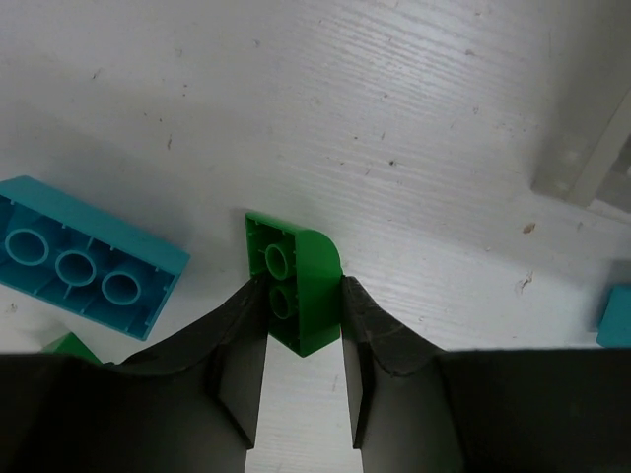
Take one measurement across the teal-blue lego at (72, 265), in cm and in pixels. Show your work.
Real size ≈ 3.6 cm
Opposite edges: (55, 304), (99, 210)
Size in pixels = √((99 − 55)² + (304 − 210)²) = 104 px
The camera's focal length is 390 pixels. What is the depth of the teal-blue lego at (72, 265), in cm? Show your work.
Distance from the camera = focal length × real size / size in pixels = 390 × 3.6 / 104 = 13.5 cm
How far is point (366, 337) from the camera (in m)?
0.086
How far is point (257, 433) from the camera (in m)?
0.105
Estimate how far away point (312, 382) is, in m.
0.184
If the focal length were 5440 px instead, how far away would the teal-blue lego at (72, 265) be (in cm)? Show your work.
Distance from the camera = focal length × real size / size in pixels = 5440 × 3.6 / 104 = 188.3 cm
